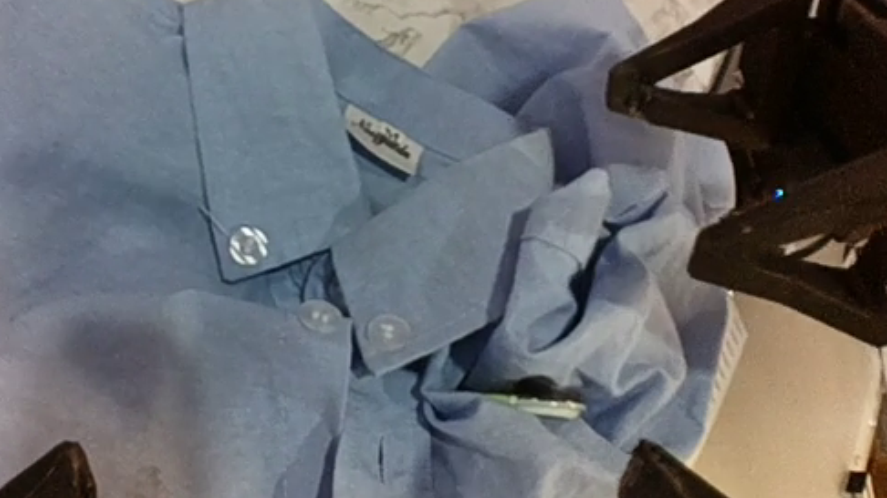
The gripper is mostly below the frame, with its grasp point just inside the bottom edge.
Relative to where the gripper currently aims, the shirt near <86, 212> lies 78 mm left and 4 mm up.
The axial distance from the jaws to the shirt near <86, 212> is 86 mm.
